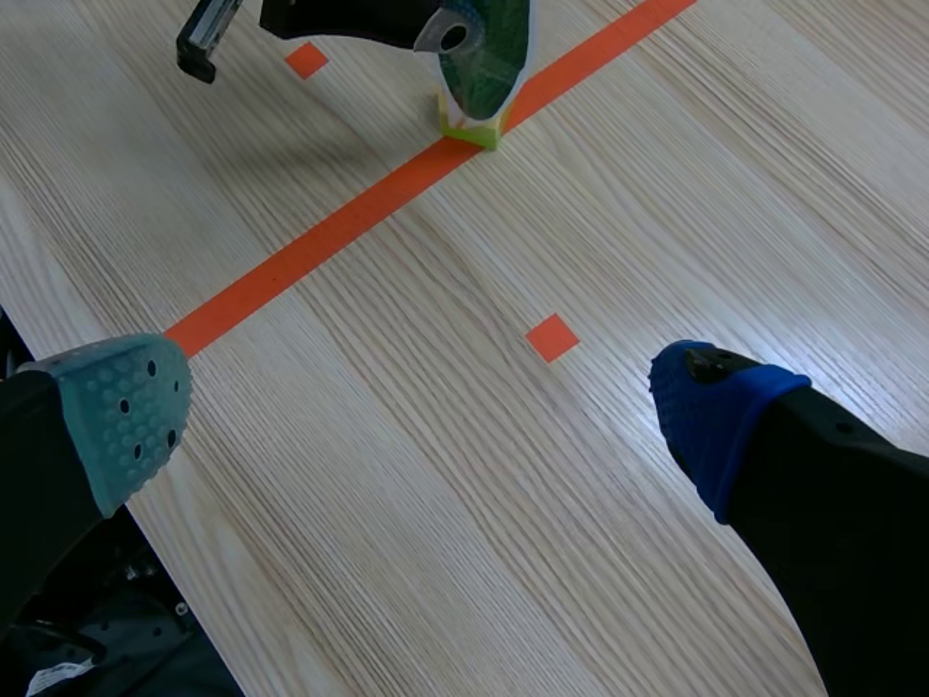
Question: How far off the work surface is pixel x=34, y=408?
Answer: 196 mm.

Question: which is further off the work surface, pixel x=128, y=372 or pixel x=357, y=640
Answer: Pixel x=128, y=372.

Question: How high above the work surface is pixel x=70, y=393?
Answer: 192 mm.

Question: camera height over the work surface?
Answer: 274 mm.

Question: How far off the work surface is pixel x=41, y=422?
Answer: 195 mm.

